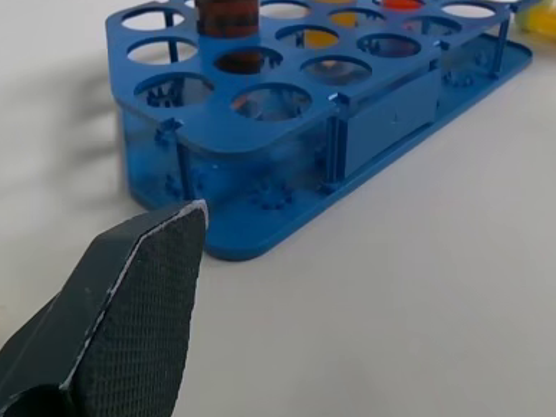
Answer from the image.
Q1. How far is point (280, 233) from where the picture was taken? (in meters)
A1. 0.211 meters

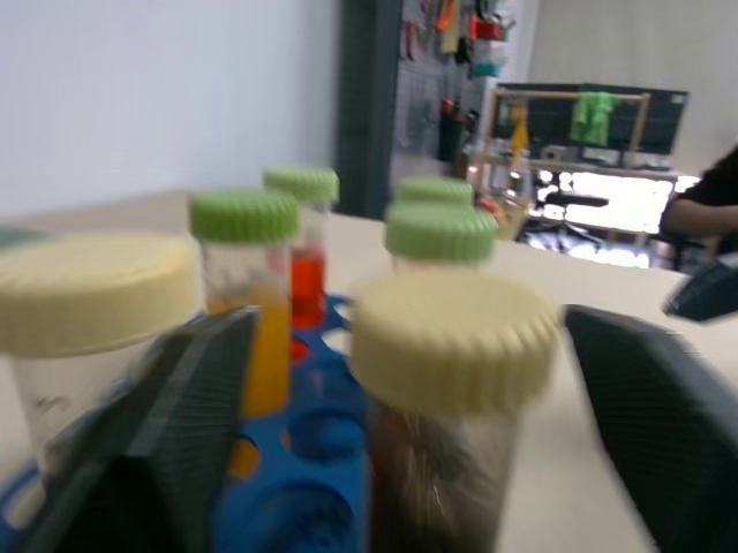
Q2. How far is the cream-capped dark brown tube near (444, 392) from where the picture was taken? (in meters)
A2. 0.072 meters

